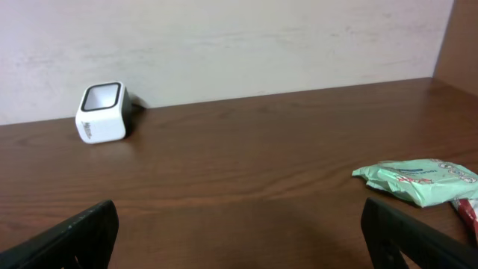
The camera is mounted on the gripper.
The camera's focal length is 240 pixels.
State whether the pale teal packet at (427, 181) appears left or right of the gripper.
right

how far in front of the tool tip is the pale teal packet at (427, 181), along the approach
Measure in centimetres. Just the number.
16.1

